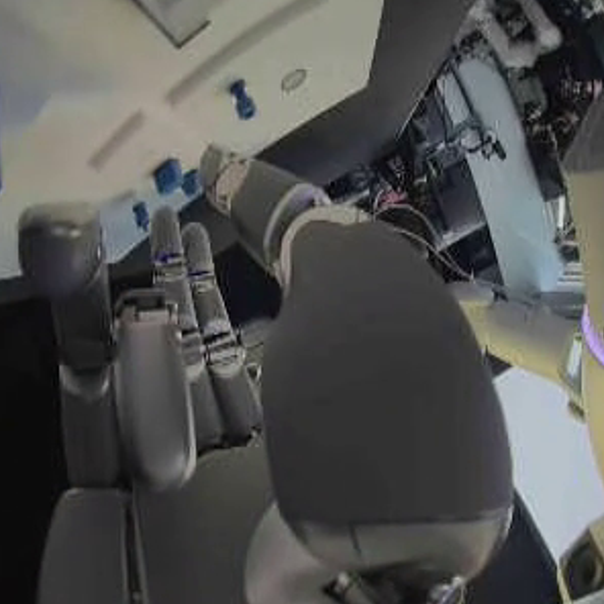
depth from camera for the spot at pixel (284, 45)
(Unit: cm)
around 15 centimetres
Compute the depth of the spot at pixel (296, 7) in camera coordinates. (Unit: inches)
around 5 inches
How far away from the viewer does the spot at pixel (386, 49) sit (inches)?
around 9 inches
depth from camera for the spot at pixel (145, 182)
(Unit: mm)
around 208 millimetres
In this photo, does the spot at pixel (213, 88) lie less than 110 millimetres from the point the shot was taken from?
no
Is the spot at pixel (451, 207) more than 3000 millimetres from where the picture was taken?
no
